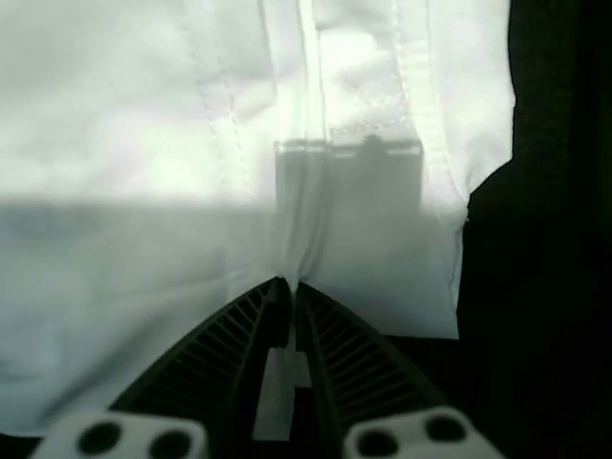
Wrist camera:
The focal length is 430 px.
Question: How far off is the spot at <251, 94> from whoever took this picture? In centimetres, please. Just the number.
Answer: 12.3

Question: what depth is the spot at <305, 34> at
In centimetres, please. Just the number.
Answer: 11.8

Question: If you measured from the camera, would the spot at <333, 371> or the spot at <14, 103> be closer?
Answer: spot at <333, 371>

